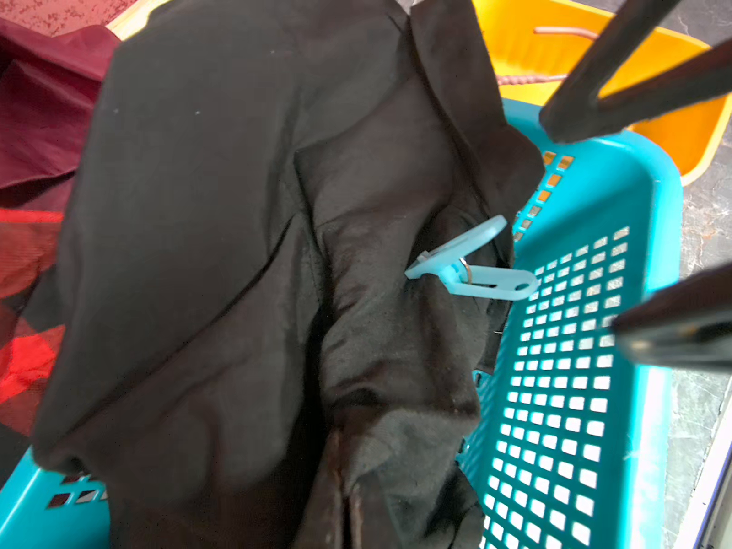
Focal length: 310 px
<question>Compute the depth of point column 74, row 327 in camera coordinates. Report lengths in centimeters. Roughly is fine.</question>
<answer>10 cm</answer>
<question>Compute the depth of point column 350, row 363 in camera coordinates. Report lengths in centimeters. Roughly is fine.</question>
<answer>11 cm</answer>
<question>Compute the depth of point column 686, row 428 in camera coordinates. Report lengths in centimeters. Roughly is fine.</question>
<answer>23 cm</answer>
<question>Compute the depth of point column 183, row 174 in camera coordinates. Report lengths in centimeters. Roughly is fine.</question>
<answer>12 cm</answer>
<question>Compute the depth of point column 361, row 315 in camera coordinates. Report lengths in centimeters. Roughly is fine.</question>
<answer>12 cm</answer>
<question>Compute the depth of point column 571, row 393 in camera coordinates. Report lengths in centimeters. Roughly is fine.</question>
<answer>18 cm</answer>
